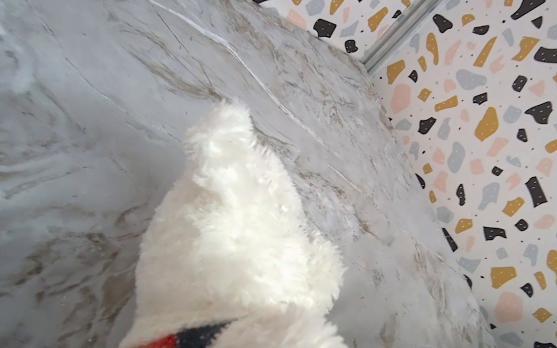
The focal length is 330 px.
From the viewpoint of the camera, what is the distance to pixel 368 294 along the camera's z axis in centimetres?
39.2

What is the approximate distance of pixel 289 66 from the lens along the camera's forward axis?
1.844 ft

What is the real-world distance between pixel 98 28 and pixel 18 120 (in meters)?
0.129

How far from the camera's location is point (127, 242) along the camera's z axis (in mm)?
258

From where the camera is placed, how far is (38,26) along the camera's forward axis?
12.54 inches

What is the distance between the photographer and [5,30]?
0.976 feet

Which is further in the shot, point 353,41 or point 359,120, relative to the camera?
point 353,41

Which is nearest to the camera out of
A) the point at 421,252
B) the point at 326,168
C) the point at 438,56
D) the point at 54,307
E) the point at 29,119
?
the point at 54,307

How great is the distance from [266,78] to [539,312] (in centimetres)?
64.7

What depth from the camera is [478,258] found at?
653 mm

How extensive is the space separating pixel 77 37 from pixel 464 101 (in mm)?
678

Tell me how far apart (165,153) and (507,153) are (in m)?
0.645

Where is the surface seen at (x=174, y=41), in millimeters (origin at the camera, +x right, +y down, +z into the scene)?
(-110, -130, 414)

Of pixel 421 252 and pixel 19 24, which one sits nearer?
pixel 19 24

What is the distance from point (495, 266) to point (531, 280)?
0.222ft

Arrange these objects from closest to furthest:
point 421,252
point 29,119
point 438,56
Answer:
point 29,119
point 421,252
point 438,56

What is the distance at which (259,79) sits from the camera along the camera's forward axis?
1.595 ft

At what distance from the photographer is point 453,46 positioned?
2.396 feet

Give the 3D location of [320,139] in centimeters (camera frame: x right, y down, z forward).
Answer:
(6.6, -4.5, 51.0)

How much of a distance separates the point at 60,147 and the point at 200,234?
16.9 cm

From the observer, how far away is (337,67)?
690mm

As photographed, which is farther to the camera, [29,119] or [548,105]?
[548,105]

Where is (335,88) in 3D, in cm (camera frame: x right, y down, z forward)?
(10.8, -14.0, 63.5)
